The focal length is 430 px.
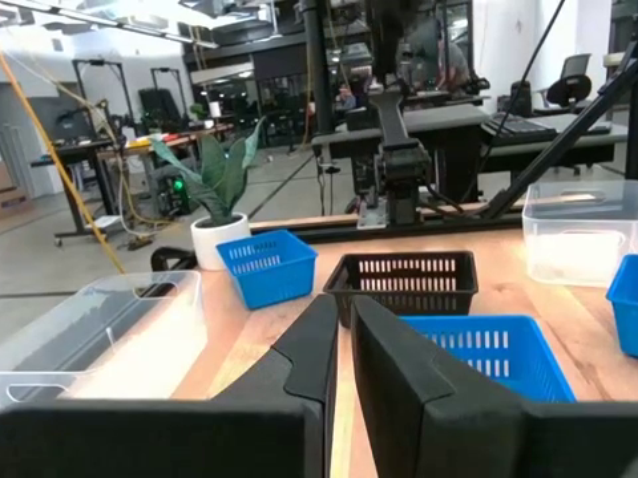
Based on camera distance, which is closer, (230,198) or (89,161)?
(230,198)

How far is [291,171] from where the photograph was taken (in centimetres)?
554.6

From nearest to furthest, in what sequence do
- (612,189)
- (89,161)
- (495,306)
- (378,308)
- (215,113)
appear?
1. (378,308)
2. (495,306)
3. (612,189)
4. (89,161)
5. (215,113)

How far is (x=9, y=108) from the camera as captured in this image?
214.01 inches

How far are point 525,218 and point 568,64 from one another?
441.4 centimetres

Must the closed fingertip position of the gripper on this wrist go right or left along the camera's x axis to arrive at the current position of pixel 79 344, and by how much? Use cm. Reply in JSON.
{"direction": "left", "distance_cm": 26.5}

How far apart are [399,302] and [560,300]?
181mm

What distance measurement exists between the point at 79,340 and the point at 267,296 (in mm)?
219

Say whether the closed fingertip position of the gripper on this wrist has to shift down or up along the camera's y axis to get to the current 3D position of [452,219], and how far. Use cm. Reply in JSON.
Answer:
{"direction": "up", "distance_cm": 5.3}

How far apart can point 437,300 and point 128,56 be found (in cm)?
563.8

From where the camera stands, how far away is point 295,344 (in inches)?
3.02

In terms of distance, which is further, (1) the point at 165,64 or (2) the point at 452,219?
(1) the point at 165,64

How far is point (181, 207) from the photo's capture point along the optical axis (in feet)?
16.276

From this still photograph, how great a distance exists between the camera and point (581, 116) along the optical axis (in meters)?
0.665

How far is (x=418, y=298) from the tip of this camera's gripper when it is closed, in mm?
357

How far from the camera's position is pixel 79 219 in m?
4.444

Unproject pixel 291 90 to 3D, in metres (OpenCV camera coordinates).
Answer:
(-0.319, -1.708, 4.966)

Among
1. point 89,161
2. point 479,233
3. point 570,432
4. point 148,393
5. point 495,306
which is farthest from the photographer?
point 89,161

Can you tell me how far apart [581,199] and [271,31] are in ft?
16.302

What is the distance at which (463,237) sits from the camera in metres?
0.712

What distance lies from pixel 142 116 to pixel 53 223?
1744mm

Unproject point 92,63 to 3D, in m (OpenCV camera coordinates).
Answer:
(-2.572, -1.998, 4.761)

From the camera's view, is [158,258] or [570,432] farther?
[158,258]

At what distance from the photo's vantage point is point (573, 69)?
161.04 inches

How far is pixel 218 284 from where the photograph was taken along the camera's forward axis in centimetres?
64.9

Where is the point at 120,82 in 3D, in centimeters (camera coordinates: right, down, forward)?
(-232.8, -182.9, 493.5)

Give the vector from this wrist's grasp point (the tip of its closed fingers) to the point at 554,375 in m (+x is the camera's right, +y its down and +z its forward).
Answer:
(0.144, 0.067, 0.168)
